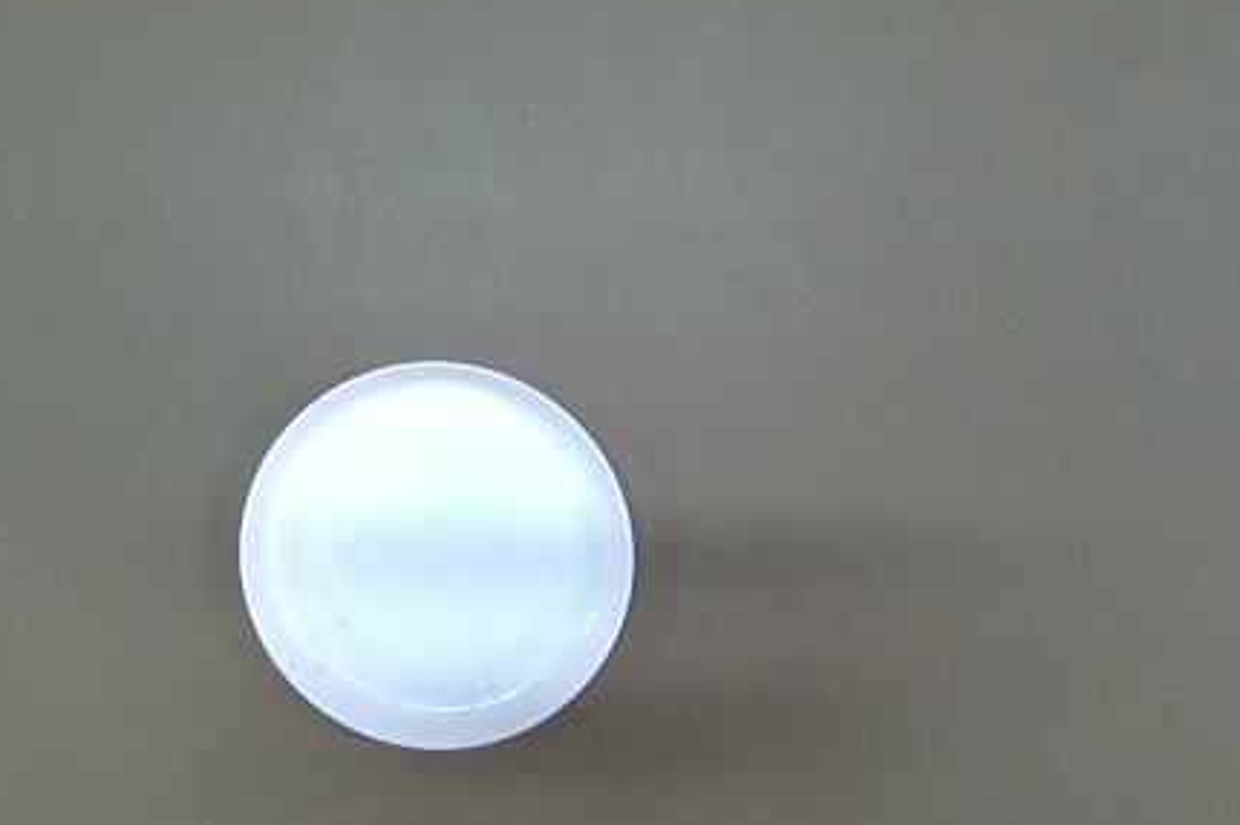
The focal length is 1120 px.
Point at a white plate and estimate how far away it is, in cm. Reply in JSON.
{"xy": [434, 543], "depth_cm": 53.7}
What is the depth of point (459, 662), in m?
0.547
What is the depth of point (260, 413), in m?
0.527
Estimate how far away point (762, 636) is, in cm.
54.5
